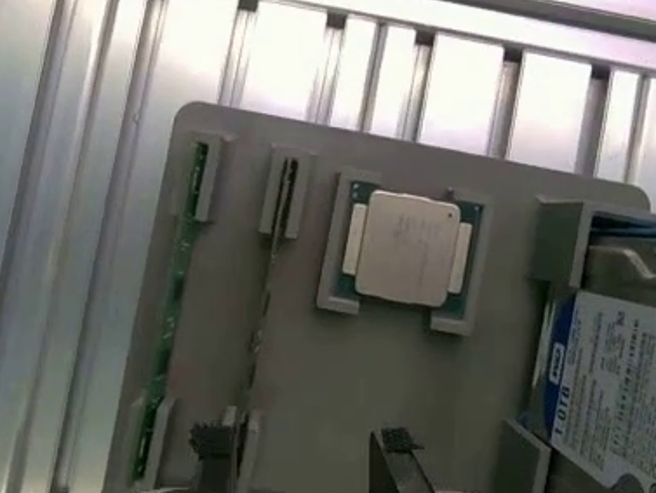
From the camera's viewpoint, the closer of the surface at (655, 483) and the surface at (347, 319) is the surface at (655, 483).
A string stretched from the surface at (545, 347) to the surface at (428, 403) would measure 5.3 cm.
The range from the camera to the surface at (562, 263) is 27.3 cm.
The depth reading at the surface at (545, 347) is 28.7 cm.
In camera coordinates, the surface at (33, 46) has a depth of 28.4 cm.
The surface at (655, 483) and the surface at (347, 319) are 12.7 cm apart.
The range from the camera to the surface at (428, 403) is 29.9 cm.
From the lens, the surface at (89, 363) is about 29.1 cm away.
